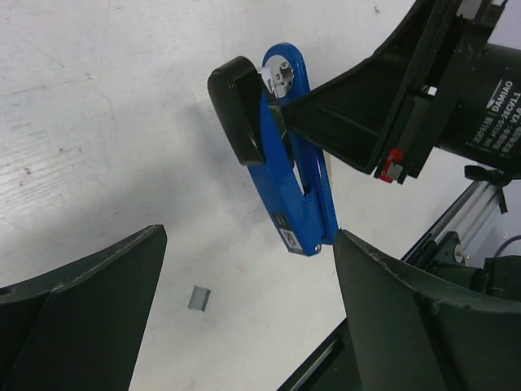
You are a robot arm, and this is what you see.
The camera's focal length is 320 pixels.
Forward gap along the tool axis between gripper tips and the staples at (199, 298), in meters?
Approx. 0.022 meters
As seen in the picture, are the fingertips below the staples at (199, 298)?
No
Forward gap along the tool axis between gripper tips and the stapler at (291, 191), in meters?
Approx. 0.063 meters
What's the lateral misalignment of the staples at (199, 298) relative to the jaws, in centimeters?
4.4 centimeters to the left
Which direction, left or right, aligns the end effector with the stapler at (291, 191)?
Right
